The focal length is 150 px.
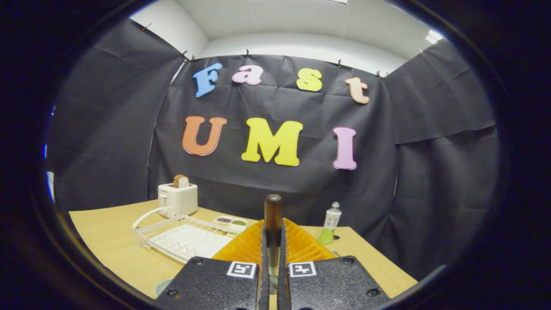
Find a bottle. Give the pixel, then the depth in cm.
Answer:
(331, 223), 51.2 cm

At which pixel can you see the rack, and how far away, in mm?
(179,234), 384 mm

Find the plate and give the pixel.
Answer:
(162, 285)

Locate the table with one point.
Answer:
(103,232)

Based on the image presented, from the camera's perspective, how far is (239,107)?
928 millimetres

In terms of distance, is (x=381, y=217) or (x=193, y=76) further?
(x=193, y=76)

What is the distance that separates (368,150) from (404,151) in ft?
0.973

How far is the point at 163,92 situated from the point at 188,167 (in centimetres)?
71.7

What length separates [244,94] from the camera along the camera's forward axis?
36.94 inches

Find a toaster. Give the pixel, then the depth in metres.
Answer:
[178,198], 0.518 metres

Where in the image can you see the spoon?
(273,217)

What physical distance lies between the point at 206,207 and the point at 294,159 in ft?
2.110

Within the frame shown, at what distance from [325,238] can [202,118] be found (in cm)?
104.1

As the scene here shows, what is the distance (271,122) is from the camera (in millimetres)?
916

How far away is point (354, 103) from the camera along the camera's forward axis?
91.7cm

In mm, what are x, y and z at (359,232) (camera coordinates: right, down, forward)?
(566, 586, 779)

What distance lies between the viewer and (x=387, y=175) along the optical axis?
822 millimetres

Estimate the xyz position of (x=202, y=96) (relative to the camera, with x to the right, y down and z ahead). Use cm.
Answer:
(-51.5, -48.5, 92.7)

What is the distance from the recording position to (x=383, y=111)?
2.946 feet

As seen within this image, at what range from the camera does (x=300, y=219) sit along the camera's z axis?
81.9cm

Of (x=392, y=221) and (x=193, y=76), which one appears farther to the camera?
(x=193, y=76)

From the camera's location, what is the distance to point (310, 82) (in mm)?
952
